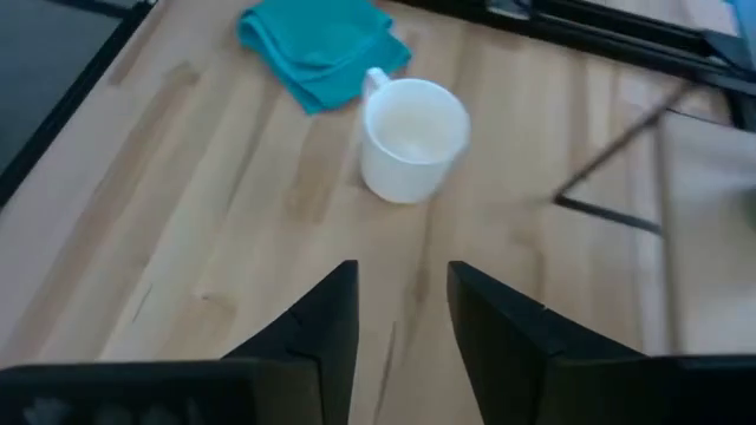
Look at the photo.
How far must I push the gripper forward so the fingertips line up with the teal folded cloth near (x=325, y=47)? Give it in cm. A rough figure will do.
38
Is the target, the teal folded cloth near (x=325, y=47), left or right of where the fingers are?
left
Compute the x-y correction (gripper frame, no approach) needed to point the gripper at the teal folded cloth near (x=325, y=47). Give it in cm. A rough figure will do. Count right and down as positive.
(-7, -8)
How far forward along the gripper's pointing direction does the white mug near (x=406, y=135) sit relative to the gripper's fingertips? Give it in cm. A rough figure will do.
26
